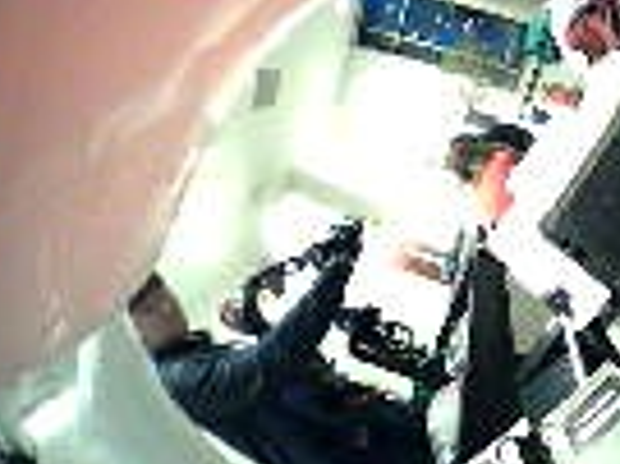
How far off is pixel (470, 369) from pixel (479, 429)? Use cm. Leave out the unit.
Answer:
12.8
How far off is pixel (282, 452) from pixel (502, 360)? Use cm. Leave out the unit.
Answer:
62.0
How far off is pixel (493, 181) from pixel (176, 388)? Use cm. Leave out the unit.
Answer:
150.4
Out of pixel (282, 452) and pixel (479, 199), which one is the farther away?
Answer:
pixel (479, 199)
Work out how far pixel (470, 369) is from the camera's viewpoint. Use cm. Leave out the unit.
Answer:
56.3
